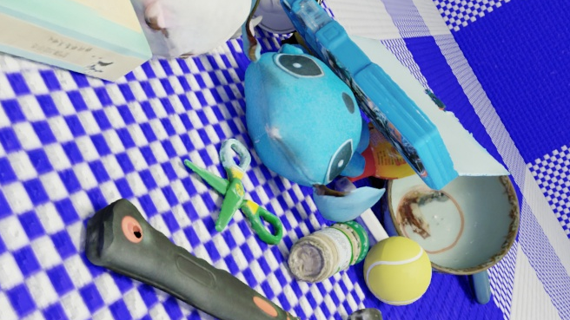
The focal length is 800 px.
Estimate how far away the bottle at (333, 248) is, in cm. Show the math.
Edge pixels: (290, 270), (367, 232)
Physical size ≈ 7.3 cm
Size in the image = √((367 − 290)² + (270 − 232)²) = 86 px
Depth = focal length × physical size / size in the image = 800 × 7.3 / 86 = 67.9 cm
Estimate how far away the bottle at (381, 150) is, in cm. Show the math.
Edge pixels: (343, 171), (417, 170)
Physical size ≈ 8.1 cm
Size in the image = √((417 − 343)² + (171 − 170)²) = 74 px
Depth = focal length × physical size / size in the image = 800 × 8.1 / 74 = 87.6 cm
